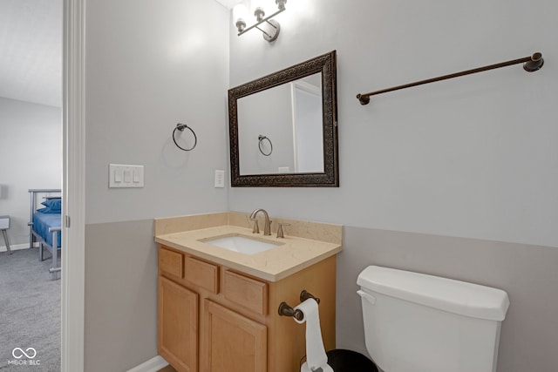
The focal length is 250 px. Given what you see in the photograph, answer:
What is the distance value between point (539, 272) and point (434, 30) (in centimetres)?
98

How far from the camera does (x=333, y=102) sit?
1.31m

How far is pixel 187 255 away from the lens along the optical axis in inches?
50.9

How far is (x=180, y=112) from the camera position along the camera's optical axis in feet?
5.27

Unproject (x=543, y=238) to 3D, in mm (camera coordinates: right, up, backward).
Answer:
(888, -176, -851)

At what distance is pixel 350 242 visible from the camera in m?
1.29

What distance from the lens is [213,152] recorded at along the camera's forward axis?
1791mm

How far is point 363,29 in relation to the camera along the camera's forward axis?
1.23m

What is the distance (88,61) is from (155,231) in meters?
0.94

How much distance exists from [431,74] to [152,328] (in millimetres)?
1950

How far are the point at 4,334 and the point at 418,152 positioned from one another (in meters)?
2.94

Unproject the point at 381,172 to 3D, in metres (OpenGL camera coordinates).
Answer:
(0.48, 0.06, -1.18)

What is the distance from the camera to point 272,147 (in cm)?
162

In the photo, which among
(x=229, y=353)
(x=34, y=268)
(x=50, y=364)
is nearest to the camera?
(x=229, y=353)

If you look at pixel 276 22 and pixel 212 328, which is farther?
pixel 276 22

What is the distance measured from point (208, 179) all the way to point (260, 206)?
16.2 inches

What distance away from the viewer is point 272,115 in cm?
161

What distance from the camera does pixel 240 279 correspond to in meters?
1.03

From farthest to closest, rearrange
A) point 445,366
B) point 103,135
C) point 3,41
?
point 3,41
point 103,135
point 445,366

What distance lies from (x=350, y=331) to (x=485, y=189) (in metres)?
0.90

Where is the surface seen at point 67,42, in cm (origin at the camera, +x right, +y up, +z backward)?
(-100, 68, -120)

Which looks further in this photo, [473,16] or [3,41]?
[3,41]
